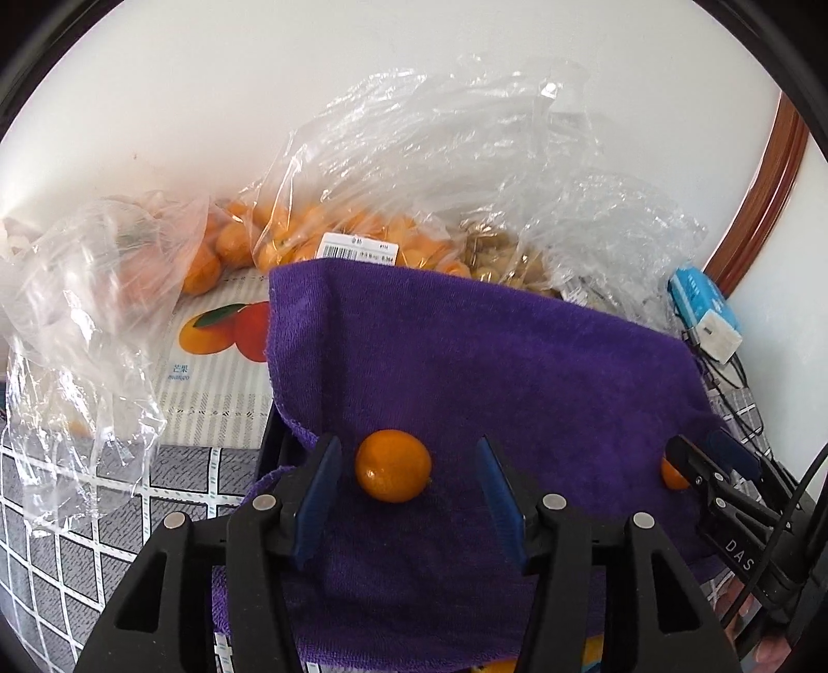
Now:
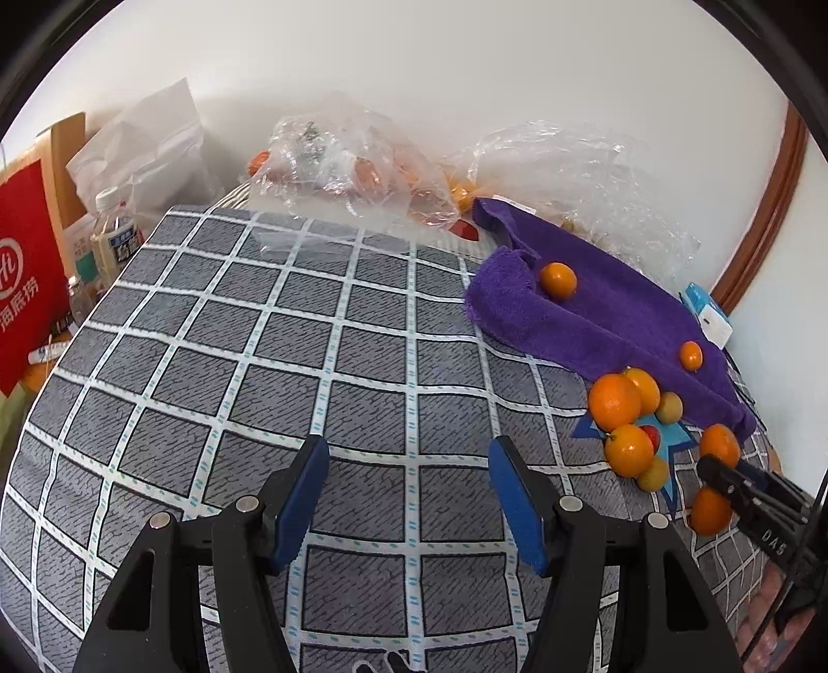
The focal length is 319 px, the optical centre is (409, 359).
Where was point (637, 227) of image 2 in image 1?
[603, 214]
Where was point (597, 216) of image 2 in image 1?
[532, 210]
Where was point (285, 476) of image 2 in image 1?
on the gripper
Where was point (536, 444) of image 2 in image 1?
out of view
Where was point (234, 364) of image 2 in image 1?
out of view
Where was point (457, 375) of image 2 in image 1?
out of view
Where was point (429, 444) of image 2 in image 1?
out of view
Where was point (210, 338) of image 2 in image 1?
out of view
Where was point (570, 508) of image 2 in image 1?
on the gripper
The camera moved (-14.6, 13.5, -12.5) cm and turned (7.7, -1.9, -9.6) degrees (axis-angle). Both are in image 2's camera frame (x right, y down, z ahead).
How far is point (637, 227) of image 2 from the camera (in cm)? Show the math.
Match in image 1: (603, 214)
Lens distortion: too large to triangulate
Estimated depth ≈ 36.9 cm
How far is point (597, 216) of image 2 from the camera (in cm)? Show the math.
Match in image 1: (532, 210)
Lens distortion: too large to triangulate
Estimated depth ≈ 37.7 cm
